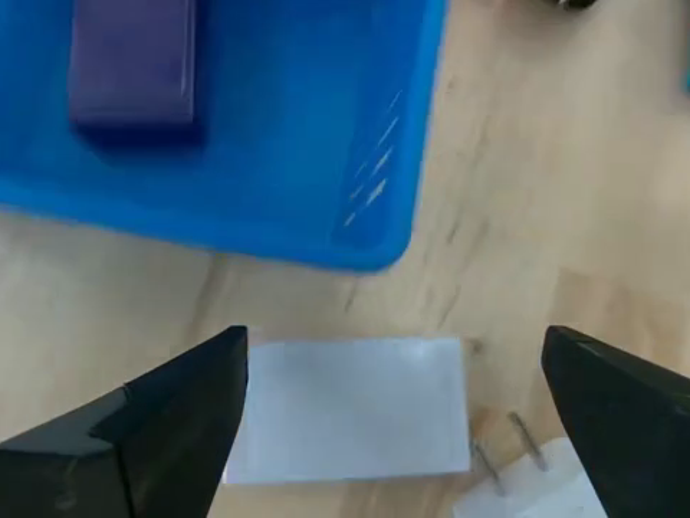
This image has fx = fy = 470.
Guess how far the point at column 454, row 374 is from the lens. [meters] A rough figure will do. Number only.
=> 0.14
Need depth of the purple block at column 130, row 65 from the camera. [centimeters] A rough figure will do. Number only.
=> 13
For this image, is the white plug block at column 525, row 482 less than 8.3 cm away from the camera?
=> No.
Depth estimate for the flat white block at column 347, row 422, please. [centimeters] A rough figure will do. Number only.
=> 13
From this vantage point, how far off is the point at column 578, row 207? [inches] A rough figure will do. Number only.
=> 6
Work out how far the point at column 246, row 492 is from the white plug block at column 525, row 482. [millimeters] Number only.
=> 75
